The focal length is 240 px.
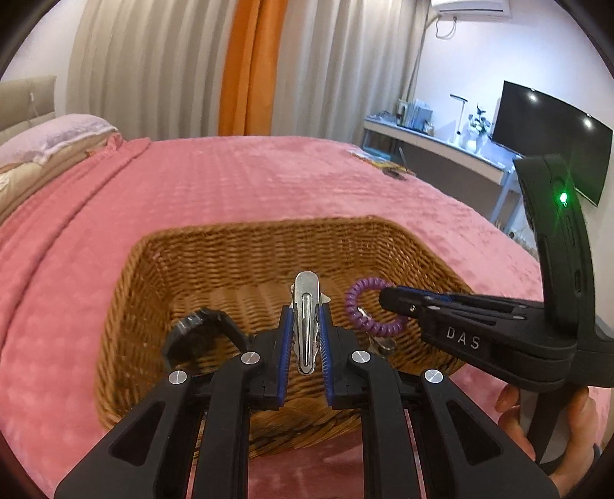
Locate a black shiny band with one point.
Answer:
(200, 330)

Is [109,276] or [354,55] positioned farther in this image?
[354,55]

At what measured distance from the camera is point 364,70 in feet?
5.25

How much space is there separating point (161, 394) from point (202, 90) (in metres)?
1.87

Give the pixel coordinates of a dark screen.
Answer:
[549, 138]

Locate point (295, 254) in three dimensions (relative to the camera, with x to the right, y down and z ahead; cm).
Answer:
(-1.2, 0.1, 24.3)

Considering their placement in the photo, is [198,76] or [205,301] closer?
[205,301]

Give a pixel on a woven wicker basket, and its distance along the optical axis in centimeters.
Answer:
(250, 230), 22.2 centimeters

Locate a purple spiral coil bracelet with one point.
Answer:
(355, 307)

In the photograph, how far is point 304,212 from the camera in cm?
39.6

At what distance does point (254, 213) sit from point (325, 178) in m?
0.28

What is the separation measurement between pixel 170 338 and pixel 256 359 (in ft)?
0.26

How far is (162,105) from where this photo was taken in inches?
48.32

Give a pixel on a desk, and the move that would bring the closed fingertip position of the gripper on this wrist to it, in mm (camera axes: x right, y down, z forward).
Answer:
(441,144), offset (855, -728, 1070)

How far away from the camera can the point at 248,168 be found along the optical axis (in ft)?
1.96

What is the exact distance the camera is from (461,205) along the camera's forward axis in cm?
65.6

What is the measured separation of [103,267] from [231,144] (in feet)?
2.71

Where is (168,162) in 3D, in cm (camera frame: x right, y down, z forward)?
(-42.9, -28.4, 60.5)

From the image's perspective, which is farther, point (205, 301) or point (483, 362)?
point (205, 301)

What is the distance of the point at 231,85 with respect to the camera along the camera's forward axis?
1358 millimetres

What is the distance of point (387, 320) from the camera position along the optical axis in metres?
0.21

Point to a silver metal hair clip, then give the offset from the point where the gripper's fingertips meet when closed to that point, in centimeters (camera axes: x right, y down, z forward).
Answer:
(306, 292), offset (0.0, -1.4, -0.5)

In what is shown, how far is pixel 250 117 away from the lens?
5.124 feet
